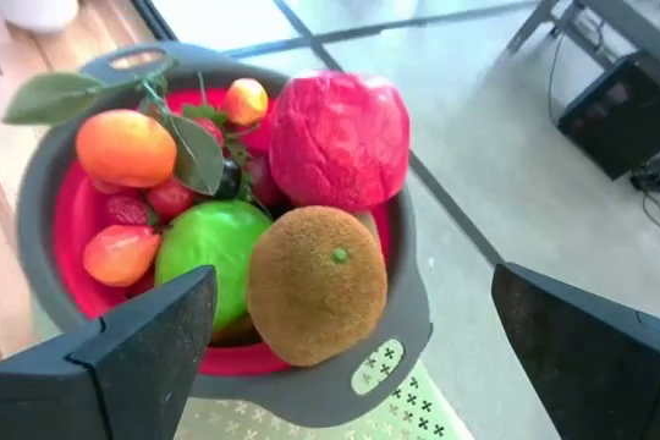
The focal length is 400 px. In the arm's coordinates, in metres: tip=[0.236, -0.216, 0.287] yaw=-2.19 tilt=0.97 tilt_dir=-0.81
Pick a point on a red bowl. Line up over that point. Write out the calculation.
Red bowl: pixel (73, 220)
Spot straight below the gripper: (324, 333)
Error right in the image ~ -0.116 m
Error up in the image ~ 0.065 m
Image right, in the arm's axes = (cos(yaw), sin(yaw)) = (cos(-2.19), sin(-2.19)) = (-0.580, -0.814)
Image up, in the arm's axes = (-sin(yaw), cos(yaw)) = (0.814, -0.580)
Move = error right * image right + error up * image up = -0.116 * (-0.580, -0.814) + 0.065 * (0.814, -0.580) = (0.120, 0.057) m
Goal = tip + move = (0.236, -0.216) + (0.120, 0.057) = (0.356, -0.159) m
Distance to move = sqrt(0.120**2 + 0.057**2) = 0.133 m
Lined up before moving (within 0.02 m)? 0.133 >= 0.02, so no
